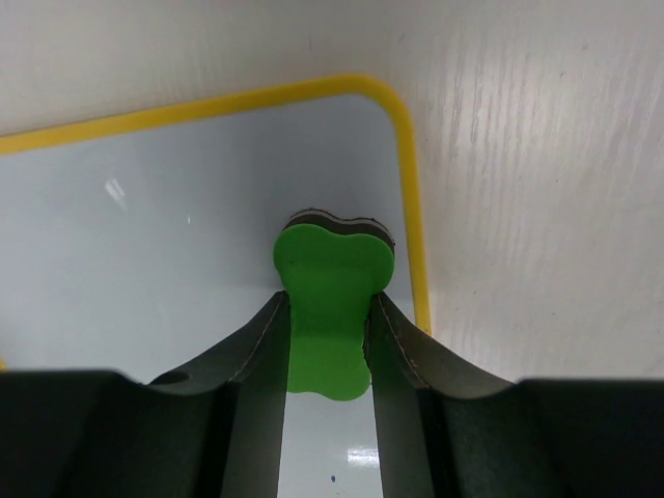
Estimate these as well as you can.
Say the depth of the surface at (71, 209). In inches, please. Reply in plain English.
The camera depth at the surface at (71, 209) is 6.3 in.
Say the depth of the green eraser at (332, 258). In inches, please. Reply in plain English.
The camera depth at the green eraser at (332, 258) is 5.3 in.
Say the depth of the surface at (95, 305). In inches, please. Reply in plain English.
The camera depth at the surface at (95, 305) is 7.0 in.
Say the depth of the surface at (630, 346). In inches, please. Reply in plain English.
The camera depth at the surface at (630, 346) is 6.3 in.
